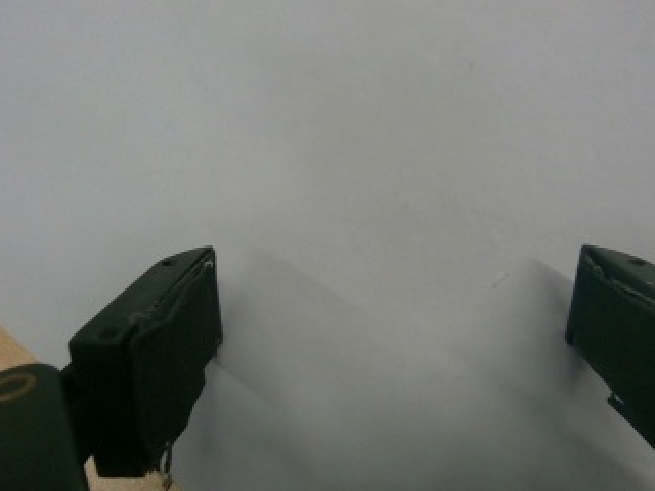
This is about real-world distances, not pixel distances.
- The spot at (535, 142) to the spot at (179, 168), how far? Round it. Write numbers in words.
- four inches
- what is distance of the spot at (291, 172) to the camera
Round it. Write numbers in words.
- five inches
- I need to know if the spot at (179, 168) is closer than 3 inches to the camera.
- no
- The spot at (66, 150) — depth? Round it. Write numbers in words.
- five inches
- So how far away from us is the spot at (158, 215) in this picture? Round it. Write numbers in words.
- five inches
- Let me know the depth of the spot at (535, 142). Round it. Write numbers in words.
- five inches
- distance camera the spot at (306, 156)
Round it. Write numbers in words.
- five inches
